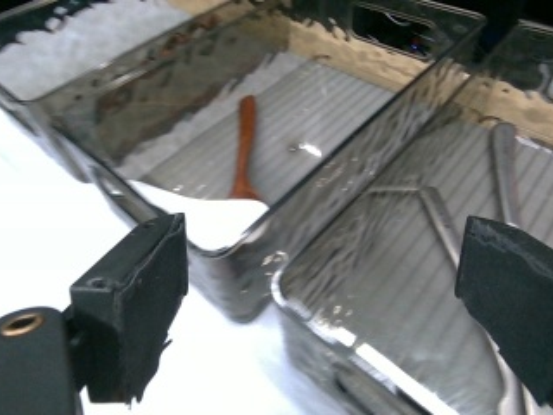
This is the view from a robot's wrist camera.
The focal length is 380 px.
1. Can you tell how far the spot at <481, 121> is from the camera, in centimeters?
29.7 centimeters.
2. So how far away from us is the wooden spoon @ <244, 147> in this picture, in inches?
11.4 inches.
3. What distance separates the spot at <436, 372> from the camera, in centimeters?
18.6 centimeters.
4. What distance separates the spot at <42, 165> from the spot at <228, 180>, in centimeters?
16.7 centimeters.
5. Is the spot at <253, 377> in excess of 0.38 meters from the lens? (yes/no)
No.
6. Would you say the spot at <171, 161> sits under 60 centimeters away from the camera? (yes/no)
Yes.
